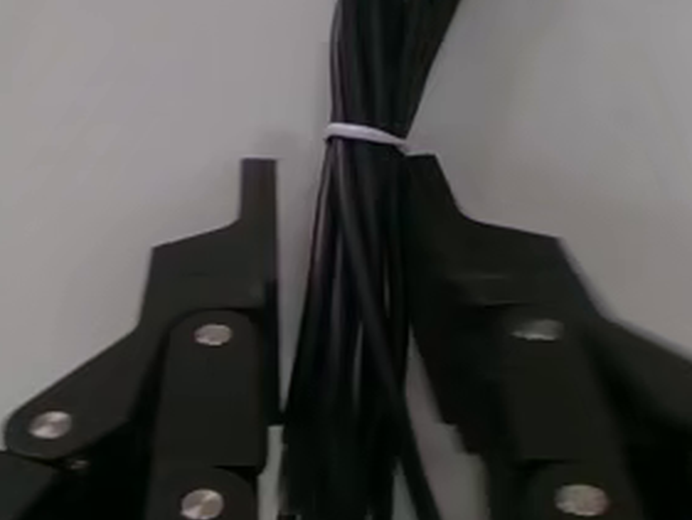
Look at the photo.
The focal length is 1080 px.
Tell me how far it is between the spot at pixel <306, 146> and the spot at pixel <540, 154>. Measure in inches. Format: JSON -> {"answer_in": 1.5}
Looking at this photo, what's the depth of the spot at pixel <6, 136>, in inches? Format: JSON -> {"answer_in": 7.0}
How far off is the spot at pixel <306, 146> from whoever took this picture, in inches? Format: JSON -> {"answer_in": 6.8}
